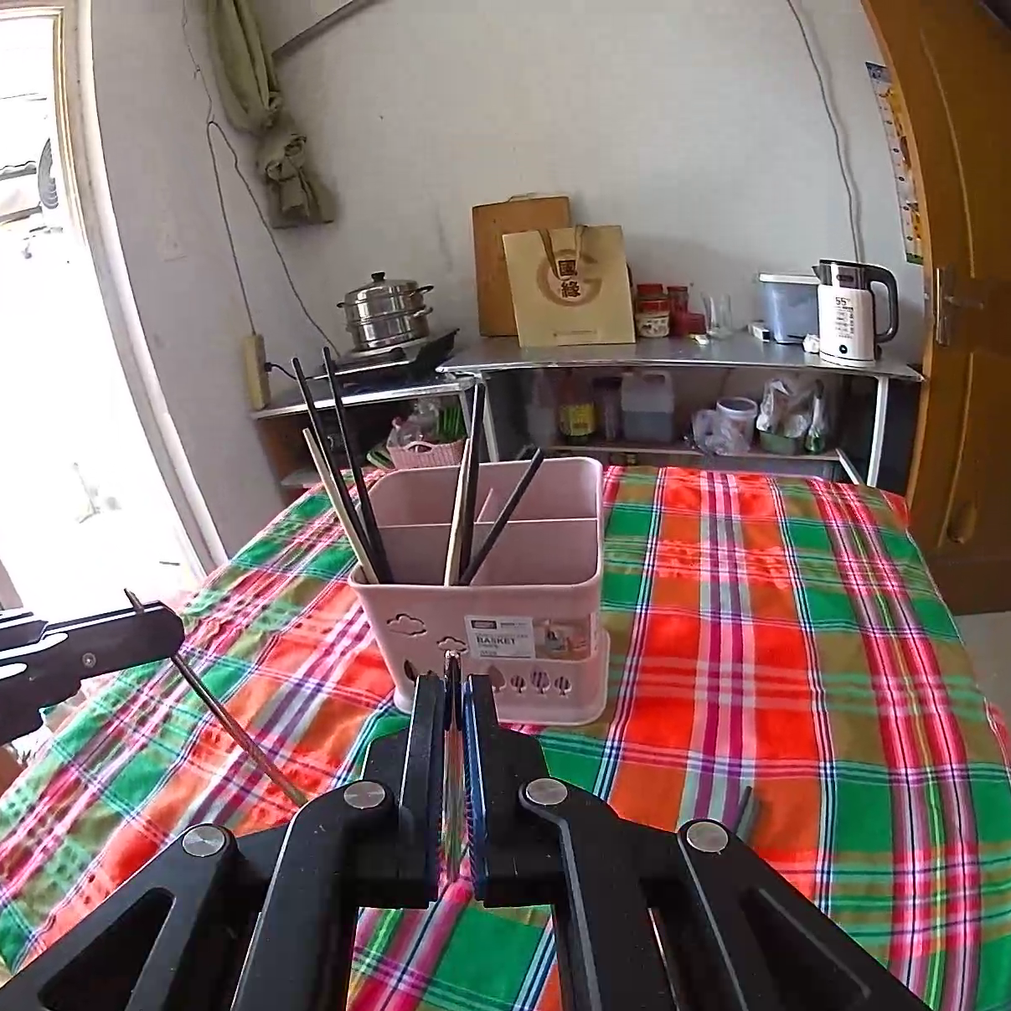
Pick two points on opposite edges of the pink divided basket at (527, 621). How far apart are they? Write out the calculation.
Actual size ≈ 13.9 cm
Edges: (359, 599), (600, 590)
Size in the image = √((600 − 359)² + (599 − 590)²) = 241 px
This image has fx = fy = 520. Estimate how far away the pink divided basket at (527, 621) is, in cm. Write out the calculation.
Distance = focal length × actual size / size in the image = 520 × 13.9 / 241 = 30.0 cm
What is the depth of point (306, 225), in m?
1.515
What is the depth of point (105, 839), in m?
0.276
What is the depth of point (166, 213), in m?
1.045
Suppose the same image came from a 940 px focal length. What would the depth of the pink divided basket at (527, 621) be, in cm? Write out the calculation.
Distance = focal length × actual size / size in the image = 940 × 13.9 / 241 = 54.2 cm
